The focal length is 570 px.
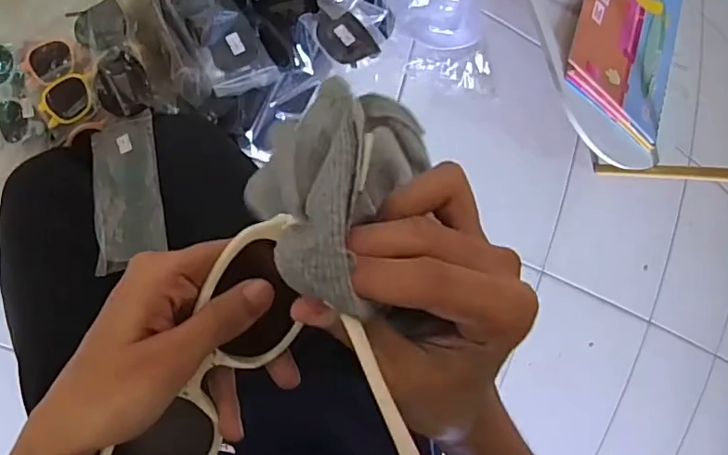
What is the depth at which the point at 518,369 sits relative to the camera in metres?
0.818

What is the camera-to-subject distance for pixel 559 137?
0.807 metres

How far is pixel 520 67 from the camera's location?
30.18 inches

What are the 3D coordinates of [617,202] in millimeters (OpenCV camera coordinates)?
(420, -43, 868)

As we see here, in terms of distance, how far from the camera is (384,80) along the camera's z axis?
0.690 meters

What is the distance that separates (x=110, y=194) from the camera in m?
0.481

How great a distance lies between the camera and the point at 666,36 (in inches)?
27.91

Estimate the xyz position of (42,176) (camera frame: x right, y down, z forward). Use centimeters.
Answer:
(-30.5, -5.2, 48.6)

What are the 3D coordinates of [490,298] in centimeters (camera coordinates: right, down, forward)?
(4.2, 2.2, 18.3)

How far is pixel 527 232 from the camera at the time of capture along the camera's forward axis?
2.610 ft

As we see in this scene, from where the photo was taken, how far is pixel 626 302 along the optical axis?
89.4 centimetres

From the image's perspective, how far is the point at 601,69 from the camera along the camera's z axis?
25.88 inches
